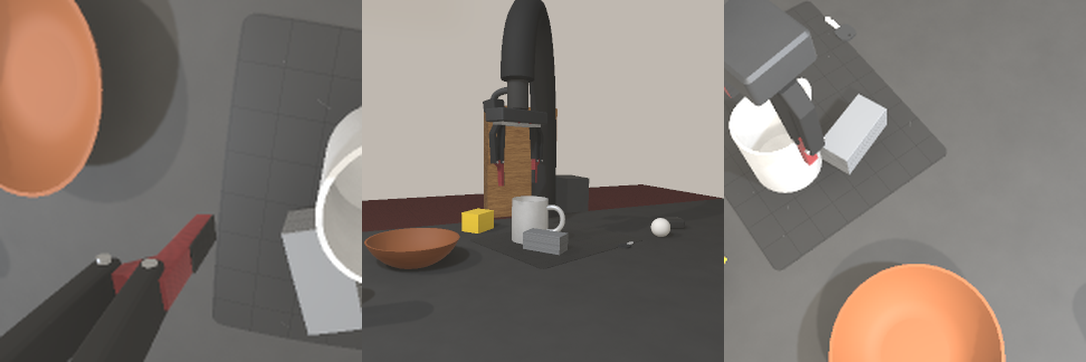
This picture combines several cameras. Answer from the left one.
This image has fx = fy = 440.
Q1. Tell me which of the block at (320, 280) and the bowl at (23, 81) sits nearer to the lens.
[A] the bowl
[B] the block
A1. B

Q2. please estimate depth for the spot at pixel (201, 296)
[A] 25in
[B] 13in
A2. B

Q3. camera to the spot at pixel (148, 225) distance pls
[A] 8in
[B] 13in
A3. B

